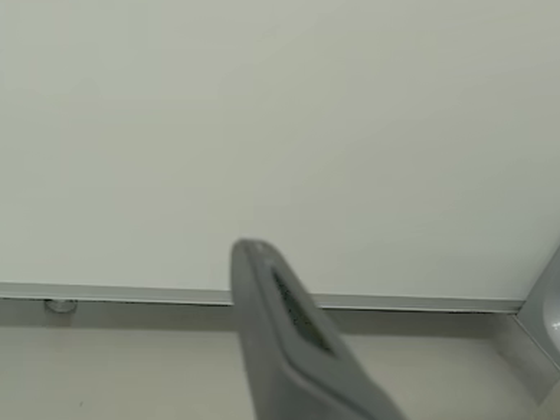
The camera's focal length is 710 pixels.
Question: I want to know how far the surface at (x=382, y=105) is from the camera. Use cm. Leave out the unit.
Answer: 70.2

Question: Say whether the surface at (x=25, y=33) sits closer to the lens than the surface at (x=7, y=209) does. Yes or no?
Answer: Yes.

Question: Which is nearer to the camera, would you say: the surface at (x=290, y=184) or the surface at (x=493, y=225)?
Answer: surface at (x=290, y=184)

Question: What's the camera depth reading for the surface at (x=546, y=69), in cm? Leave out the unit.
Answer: 74.3

